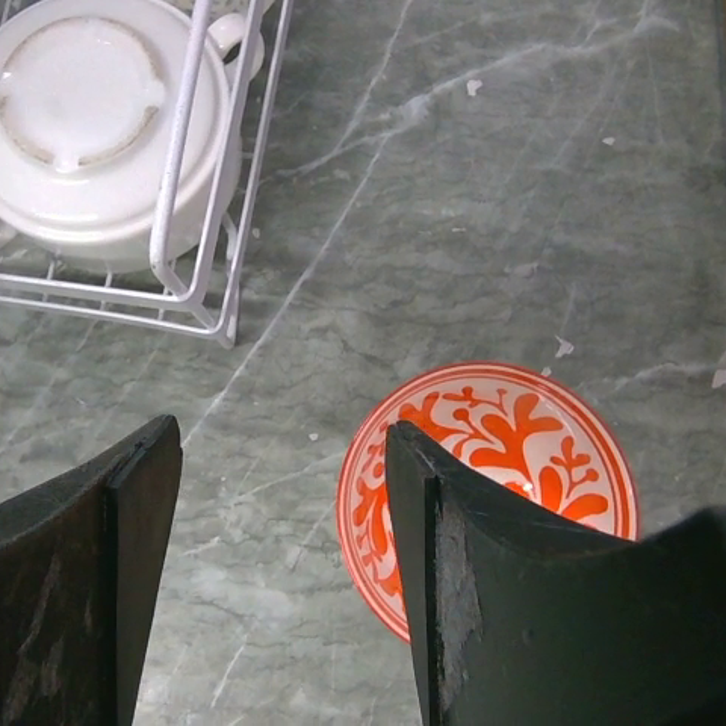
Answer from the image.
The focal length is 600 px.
**Question:** Can you see if the patterned bowl near (507, 419) is left of the fingertips?
[A] Yes
[B] No
**Answer:** B

**Question:** In the direction the gripper is pointing, how far off is the patterned bowl near (507, 419)?
[A] 6.3 centimeters
[B] 2.9 centimeters
**Answer:** A

